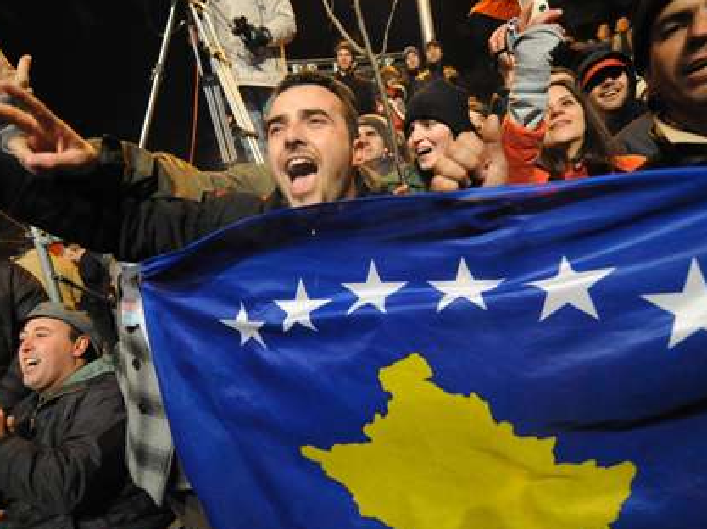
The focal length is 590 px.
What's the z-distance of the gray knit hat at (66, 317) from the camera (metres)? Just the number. 2.03
